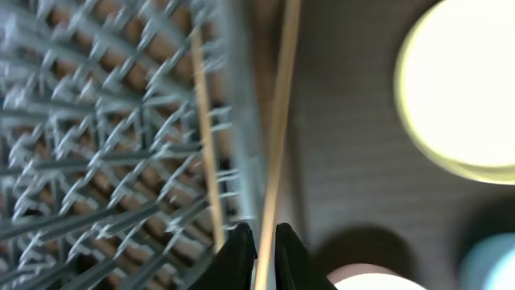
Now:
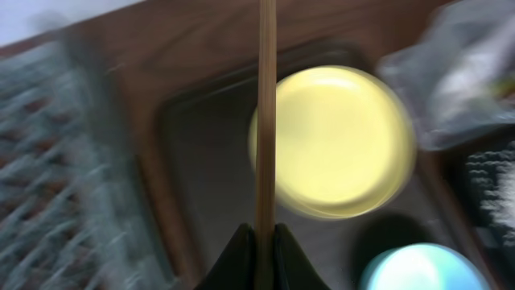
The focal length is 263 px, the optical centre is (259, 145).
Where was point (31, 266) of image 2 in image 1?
[124, 131]
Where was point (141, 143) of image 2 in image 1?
[257, 29]
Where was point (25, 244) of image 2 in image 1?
[121, 107]
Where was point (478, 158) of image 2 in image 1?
out of view
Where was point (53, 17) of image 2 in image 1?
out of view
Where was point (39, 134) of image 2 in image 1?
out of view
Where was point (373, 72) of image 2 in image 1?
out of view
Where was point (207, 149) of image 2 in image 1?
[333, 56]
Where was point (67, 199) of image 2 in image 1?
[168, 71]
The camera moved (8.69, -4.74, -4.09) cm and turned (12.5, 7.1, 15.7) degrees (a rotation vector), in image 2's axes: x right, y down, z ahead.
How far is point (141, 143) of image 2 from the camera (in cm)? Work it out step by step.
Same point in image 1: (257, 29)
Lens distortion: small
With the camera's turn undone = (257, 29) rotated by (-12.5, -7.1, -15.7) degrees = (203, 99)
Shift in x = 203 - 141 = 62 px
Pixels from centre = 203 - 259 = -56 px
Depth = (focal length · move right - pixels from centre · move ahead) / shift = (263 · 8.69 - (-56) · (-4.09)) / 62 = (2285.47 - 229.04) / 62 = 2056.43 / 62 = 33.2 cm
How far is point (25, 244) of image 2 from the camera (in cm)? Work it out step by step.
Same point in image 1: (121, 107)
Lens distortion: small
With the camera's turn undone = (121, 107) rotated by (-12.5, -7.1, -15.7) degrees = (78, 210)
Shift in x = 78 - 25 = 53 px
Pixels from centre = 78 - 259 = -181 px
Depth = (focal length · move right - pixels from centre · move ahead) / shift = (263 · 8.69 - (-181) · (-4.09)) / 53 = (2285.47 - 740.29) / 53 = 1545.18 / 53 = 29.2 cm
